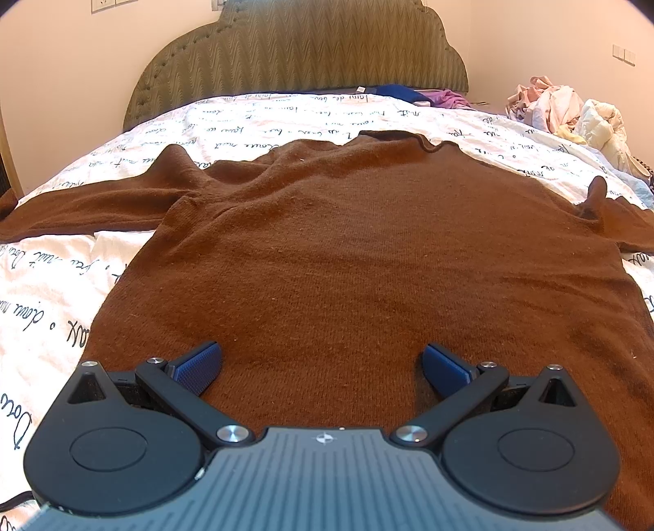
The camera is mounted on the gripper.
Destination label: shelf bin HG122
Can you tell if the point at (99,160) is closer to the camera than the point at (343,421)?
no
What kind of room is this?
It looks like a bedroom.
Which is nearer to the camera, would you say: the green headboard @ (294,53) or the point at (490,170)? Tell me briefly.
It looks like the point at (490,170) is nearer.
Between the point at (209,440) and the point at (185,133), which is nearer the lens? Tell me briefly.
It looks like the point at (209,440) is nearer.
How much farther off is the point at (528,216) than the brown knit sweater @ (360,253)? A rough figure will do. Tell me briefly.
4 cm more distance.
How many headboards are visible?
Just one
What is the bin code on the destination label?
HG122
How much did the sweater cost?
I can't tell the sweater's price from the photo.
